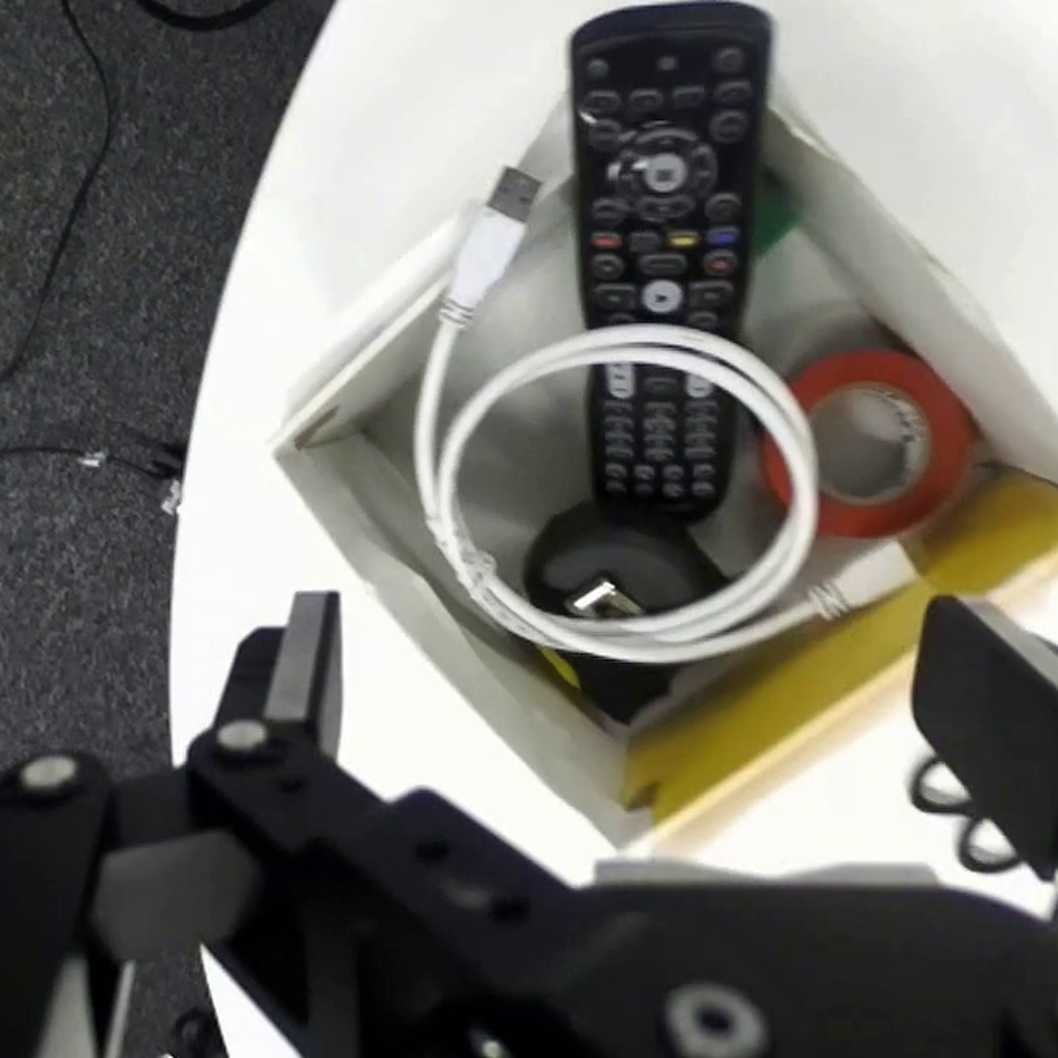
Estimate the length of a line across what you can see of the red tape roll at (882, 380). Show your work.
Actual size ~ 6.3 cm
Edge pixels: (872, 351), (905, 530)
Apparent size = sqrt((905 - 872)**2 + (530 - 351)**2) = 182 px
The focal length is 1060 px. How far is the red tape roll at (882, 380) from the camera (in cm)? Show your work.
Distance from the camera = focal length * actual size / apparent size = 1060 * 6.3 / 182 = 36.7 cm
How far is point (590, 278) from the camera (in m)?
0.311
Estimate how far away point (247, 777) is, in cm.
10.8
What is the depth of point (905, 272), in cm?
31.0
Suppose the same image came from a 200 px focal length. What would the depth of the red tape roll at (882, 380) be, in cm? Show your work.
Distance from the camera = focal length * actual size / apparent size = 200 * 6.3 / 182 = 6.9 cm
